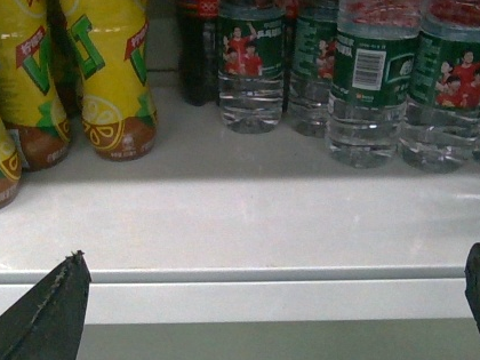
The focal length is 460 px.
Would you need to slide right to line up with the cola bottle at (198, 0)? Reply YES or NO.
NO.

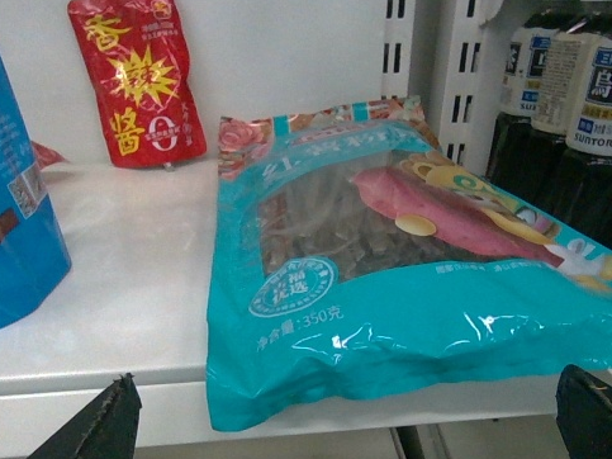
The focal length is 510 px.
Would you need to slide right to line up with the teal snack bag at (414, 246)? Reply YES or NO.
YES.

